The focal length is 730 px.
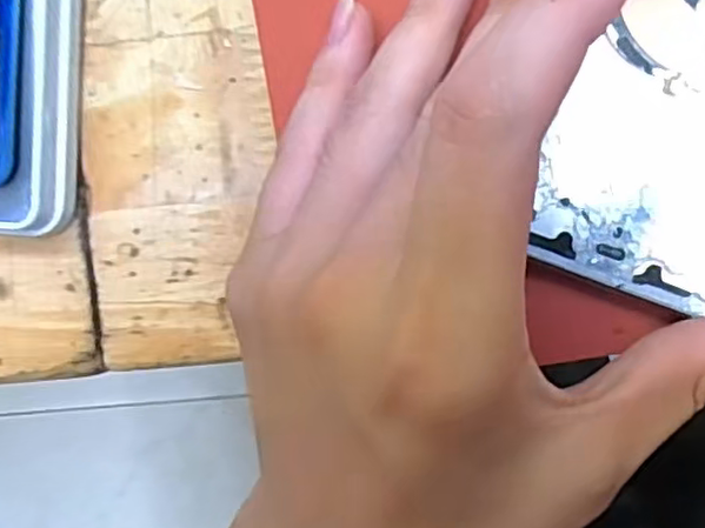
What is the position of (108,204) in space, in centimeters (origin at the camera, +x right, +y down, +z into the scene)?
(-6.8, -1.7, 21.7)

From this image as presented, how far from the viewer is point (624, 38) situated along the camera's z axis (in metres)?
0.168

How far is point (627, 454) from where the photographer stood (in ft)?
0.520

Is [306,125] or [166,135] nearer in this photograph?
[306,125]

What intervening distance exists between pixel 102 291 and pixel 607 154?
14.5 cm

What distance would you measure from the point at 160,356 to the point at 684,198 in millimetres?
148

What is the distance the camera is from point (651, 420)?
15.9 cm

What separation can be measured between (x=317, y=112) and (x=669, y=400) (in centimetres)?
10.7

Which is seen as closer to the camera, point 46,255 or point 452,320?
point 452,320

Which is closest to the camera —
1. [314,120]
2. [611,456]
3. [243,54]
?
[611,456]

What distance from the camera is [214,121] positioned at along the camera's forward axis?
208 millimetres

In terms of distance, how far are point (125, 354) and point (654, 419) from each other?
147 mm

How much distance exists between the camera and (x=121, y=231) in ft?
0.710

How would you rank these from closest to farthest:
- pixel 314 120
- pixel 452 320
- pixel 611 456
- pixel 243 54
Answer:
pixel 452 320
pixel 611 456
pixel 314 120
pixel 243 54

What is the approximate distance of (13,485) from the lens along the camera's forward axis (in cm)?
115.8

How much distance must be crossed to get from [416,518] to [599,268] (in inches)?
2.90

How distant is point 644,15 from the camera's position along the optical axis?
16.7cm

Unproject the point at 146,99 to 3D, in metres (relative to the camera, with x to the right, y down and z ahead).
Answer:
(-0.057, -0.046, 0.212)

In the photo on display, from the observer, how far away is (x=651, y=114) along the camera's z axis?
0.553ft

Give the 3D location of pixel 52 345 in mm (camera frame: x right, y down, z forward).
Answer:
(-86, 23, 224)

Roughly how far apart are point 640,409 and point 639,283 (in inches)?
1.25

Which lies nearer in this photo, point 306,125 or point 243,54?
point 306,125

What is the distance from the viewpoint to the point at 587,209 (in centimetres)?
17.4
